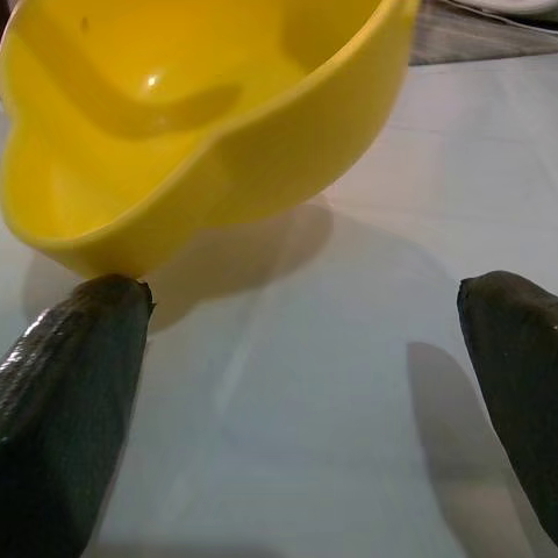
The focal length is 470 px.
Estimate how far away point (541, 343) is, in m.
0.07
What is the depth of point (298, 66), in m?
0.16
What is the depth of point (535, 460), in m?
0.07
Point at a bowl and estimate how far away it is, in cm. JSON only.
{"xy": [192, 104], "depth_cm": 16.5}
